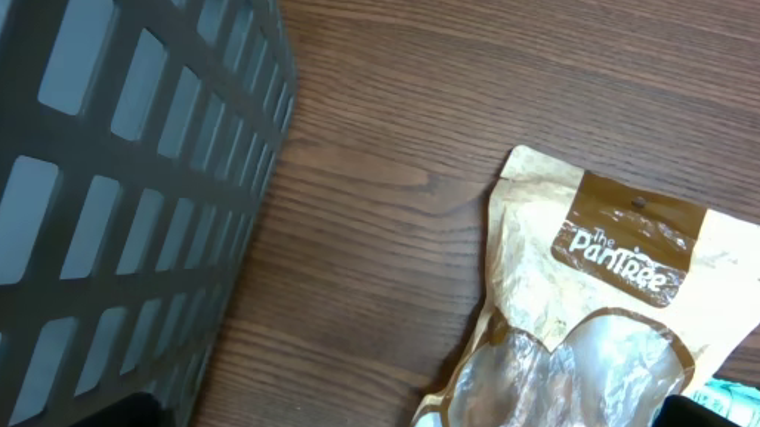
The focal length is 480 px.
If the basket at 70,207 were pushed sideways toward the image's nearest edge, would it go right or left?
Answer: left
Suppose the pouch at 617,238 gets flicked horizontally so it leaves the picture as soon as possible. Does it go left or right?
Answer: right
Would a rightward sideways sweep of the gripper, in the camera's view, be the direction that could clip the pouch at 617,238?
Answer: yes
